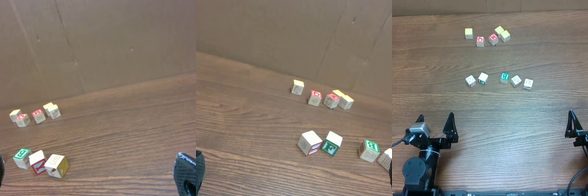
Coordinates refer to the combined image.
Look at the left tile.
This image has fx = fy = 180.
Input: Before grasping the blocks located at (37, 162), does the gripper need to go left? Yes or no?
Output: yes
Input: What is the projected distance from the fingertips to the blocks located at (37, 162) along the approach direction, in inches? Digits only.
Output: 7
